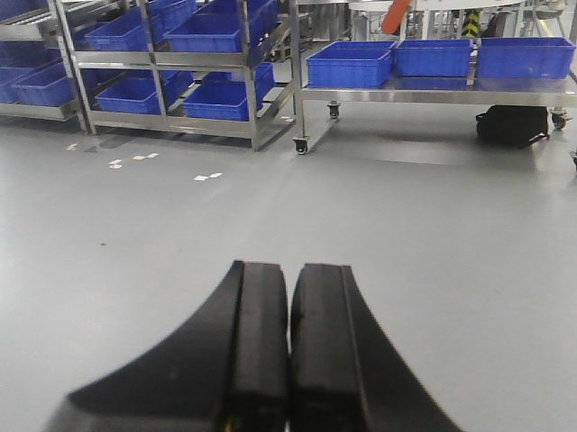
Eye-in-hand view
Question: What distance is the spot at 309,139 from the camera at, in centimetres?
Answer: 275.2 cm

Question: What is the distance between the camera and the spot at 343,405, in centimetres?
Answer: 7.6 cm

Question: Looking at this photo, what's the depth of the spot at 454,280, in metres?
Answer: 1.481 m

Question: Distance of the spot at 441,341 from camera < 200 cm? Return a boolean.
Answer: true

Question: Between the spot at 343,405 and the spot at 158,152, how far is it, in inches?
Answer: 108.1 in

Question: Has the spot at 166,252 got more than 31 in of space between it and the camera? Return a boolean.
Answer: true

